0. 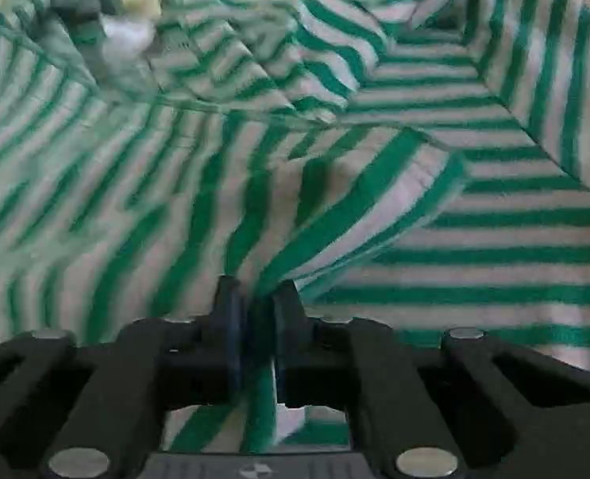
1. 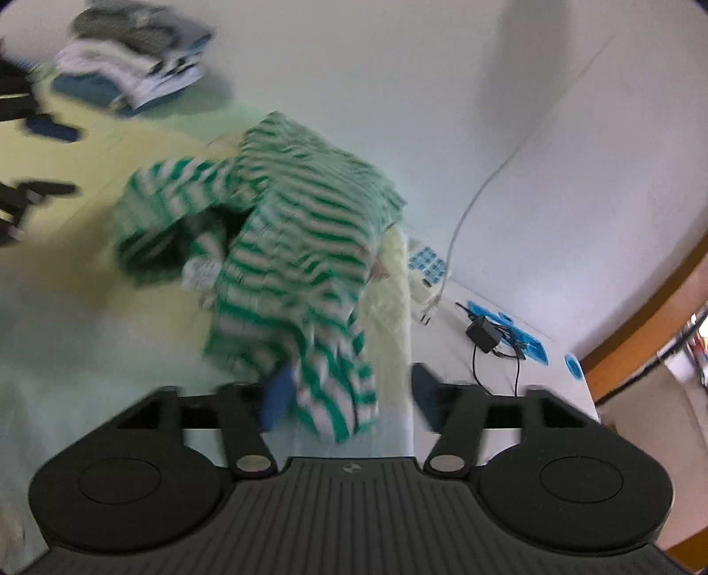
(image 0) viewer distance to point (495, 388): 76 mm
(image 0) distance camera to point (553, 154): 260 mm
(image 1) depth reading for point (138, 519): 36 mm
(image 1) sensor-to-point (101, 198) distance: 247 mm
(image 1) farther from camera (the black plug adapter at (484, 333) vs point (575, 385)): Point (575, 385)
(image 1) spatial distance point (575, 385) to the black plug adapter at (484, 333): 429 mm
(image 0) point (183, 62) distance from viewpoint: 294 mm
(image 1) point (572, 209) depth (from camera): 622 mm
